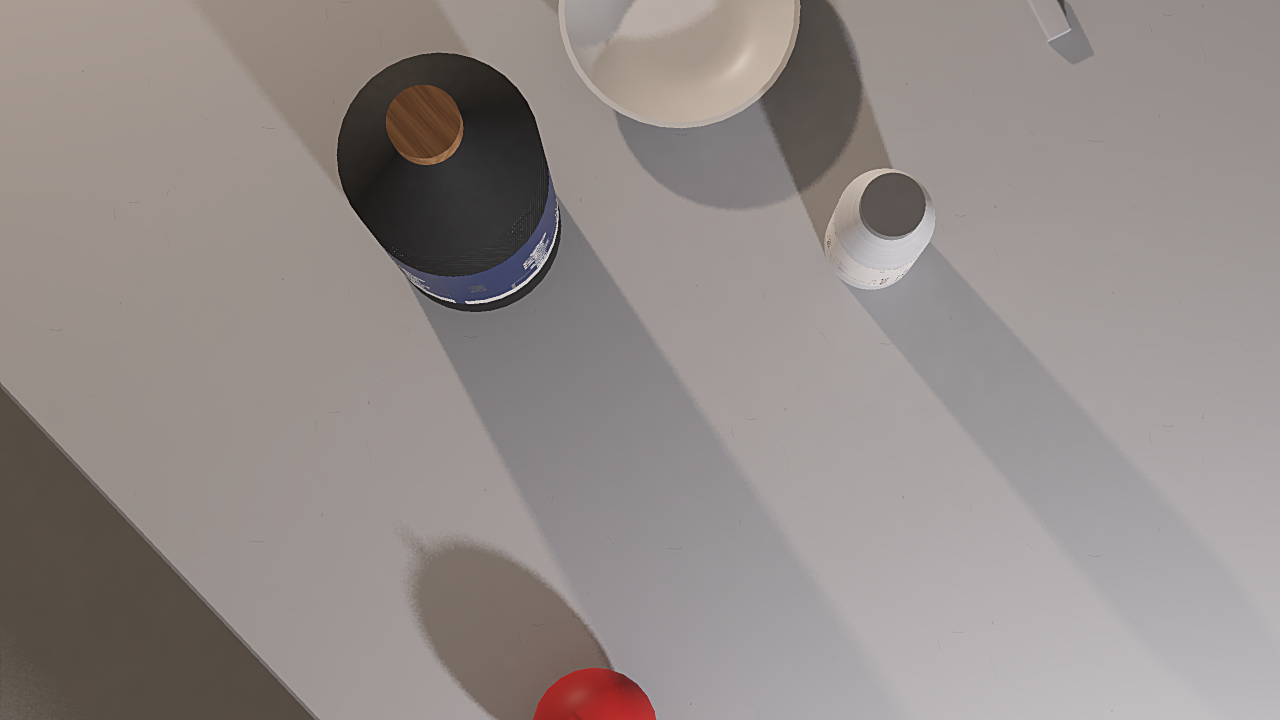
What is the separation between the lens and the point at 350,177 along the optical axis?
1.159 m

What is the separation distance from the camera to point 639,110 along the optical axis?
138.5cm

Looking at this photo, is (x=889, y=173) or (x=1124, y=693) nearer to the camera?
(x=889, y=173)

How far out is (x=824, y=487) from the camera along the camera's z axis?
138.8 centimetres

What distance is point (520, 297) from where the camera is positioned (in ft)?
4.563

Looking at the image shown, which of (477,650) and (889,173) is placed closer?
(889,173)

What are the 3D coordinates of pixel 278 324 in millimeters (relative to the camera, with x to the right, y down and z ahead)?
(-185, -18, 1397)

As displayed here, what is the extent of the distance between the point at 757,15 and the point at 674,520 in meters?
0.263

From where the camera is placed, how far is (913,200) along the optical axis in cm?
125.9

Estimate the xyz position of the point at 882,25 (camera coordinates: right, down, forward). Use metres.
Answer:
(0.125, -0.173, 1.408)

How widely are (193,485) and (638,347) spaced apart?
0.781 feet

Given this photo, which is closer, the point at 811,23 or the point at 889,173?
the point at 889,173

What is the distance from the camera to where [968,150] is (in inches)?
55.21

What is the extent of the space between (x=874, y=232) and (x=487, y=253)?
7.43 inches

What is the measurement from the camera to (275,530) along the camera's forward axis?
1388 millimetres

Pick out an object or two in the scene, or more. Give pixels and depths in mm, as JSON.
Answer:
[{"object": "bottle", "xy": [452, 180], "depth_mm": 1124}]

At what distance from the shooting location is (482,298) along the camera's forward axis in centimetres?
133.9

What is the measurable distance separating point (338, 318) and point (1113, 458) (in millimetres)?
403
